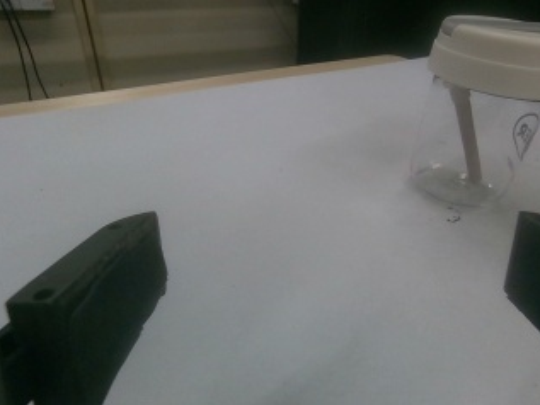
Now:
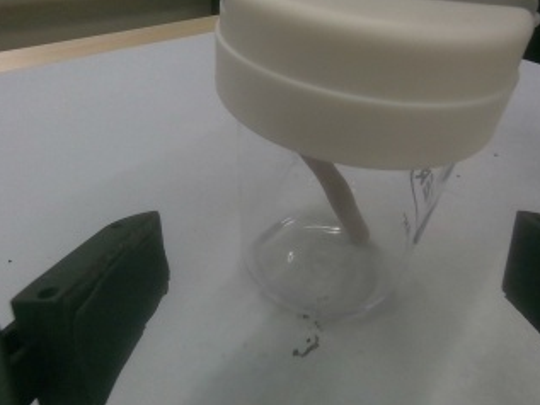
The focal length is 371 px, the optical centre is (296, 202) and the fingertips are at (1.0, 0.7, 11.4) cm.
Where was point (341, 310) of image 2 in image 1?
[471, 207]
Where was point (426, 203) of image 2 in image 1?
[524, 151]
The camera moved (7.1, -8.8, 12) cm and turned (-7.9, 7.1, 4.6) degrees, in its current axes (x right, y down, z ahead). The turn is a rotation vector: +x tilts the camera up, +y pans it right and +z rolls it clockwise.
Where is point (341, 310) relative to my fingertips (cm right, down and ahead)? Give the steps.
Same point in image 1: (471, 207)
Lens distortion: small
Without the rotation = (471, 207) rotated by (7.9, -7.1, -4.6) degrees = (417, 145)
Disparity in y = 145 - 310 = -165 px
Pixels from centre = 145 - 202 = -57 px
Depth = (focal length × move down - pixels from centre × move ahead) / disparity = (371 × (-8.8) - (-57) × 12) / (-165) = (-3264.8 - (-684)) / (-165) = -2580.8 / (-165) = 15.6 cm
Right of the camera = (x - centre x) × depth / focal length = (341 - 296) × 15.6 / 371 = 1.9 cm
Down from the camera = (y - centre y) × depth / focal length = (310 - 202) × 15.6 / 371 = 4.5 cm
From the fingertips = (right, down, depth) - fingertips = (1.9, 4.5, 15.6) - (1.0, 0.7, 11.4) = (0.9, 3.8, 4.2) cm
Would the fingertips close on that exact spot? no
